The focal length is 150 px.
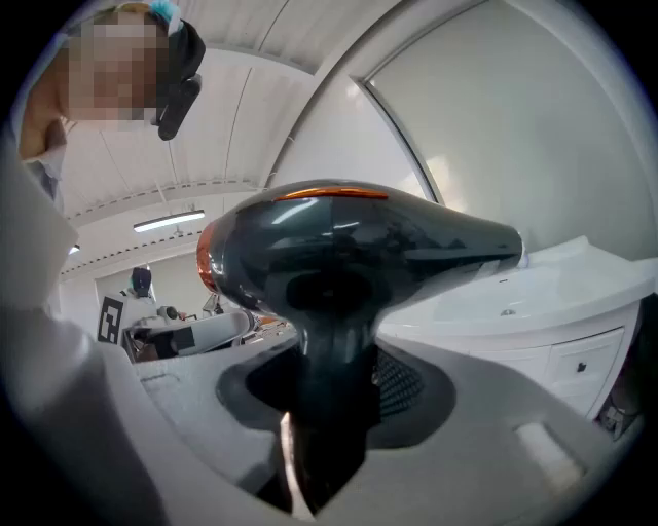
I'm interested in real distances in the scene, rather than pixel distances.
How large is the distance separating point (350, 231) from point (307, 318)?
0.049 meters

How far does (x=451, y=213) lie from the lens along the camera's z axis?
0.239 feet

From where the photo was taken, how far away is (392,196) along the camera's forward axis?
0.069m

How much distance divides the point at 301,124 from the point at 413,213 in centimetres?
235.1

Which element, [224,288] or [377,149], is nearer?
[224,288]

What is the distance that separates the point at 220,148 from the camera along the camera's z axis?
1.625 m

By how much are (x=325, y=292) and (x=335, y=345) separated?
32 millimetres

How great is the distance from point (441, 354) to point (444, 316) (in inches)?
33.12

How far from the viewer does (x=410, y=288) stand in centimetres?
7.3

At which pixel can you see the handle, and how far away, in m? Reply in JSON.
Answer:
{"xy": [330, 402], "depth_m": 0.073}

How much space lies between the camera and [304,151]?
1.671 m

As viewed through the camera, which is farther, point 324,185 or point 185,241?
point 185,241

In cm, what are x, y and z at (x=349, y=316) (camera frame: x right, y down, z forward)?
(1.1, 2.9, 7.5)

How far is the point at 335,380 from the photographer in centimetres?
7.5

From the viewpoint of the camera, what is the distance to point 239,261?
6.9 cm

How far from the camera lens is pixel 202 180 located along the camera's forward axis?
6.579ft

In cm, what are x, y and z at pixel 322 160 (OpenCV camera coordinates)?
(-5.9, -104.2, 146.2)

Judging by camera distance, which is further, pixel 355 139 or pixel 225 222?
pixel 355 139
